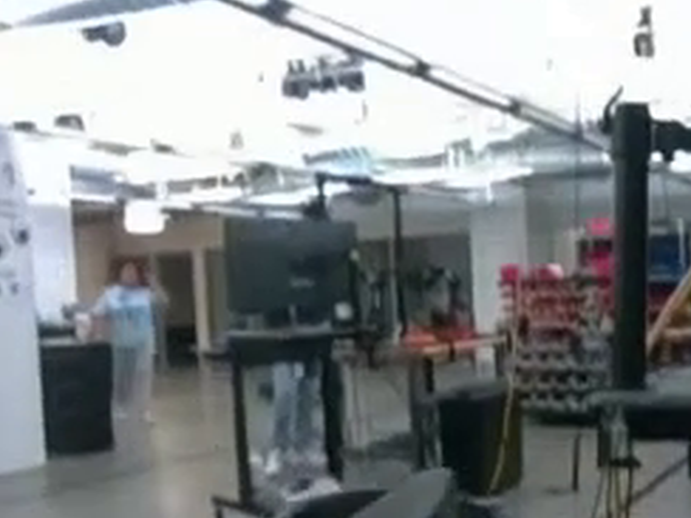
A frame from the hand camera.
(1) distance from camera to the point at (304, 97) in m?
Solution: 5.84 meters.
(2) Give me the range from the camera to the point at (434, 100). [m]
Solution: 5.66 meters.
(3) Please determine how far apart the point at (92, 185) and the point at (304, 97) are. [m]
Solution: 1.40 meters.
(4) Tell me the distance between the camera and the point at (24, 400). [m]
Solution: 5.54 meters.
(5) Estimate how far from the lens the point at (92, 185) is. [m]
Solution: 6.12 meters.
